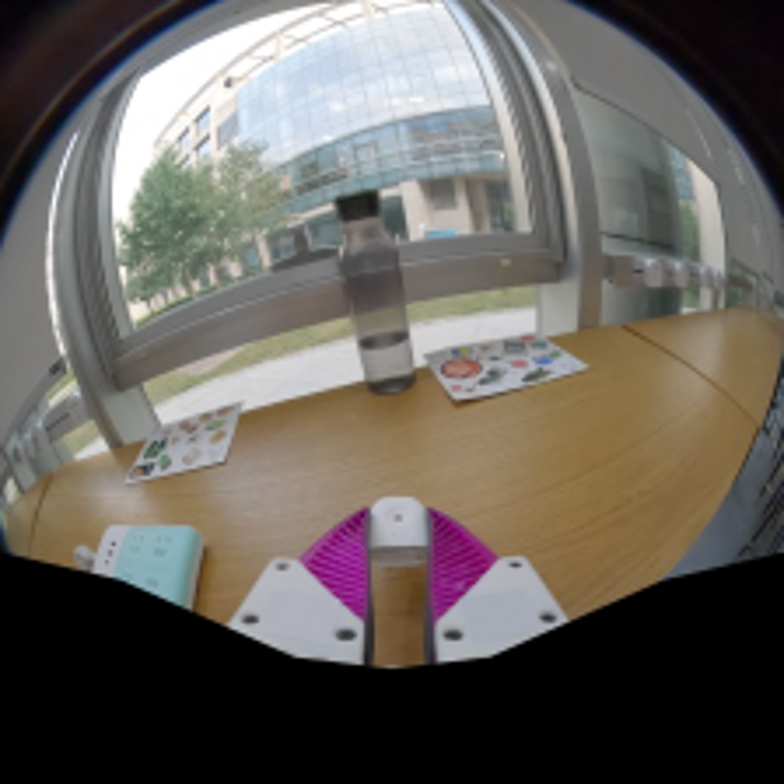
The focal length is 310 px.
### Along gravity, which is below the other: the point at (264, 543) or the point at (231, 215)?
point at (264, 543)

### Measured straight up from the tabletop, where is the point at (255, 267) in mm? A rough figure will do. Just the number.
191

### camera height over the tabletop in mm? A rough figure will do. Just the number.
201

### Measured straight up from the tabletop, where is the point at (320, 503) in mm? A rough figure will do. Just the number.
0

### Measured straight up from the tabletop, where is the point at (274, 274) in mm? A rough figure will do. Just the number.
173

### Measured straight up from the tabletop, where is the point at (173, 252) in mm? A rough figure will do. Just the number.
280

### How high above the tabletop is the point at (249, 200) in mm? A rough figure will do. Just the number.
313

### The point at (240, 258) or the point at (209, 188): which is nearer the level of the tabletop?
point at (240, 258)

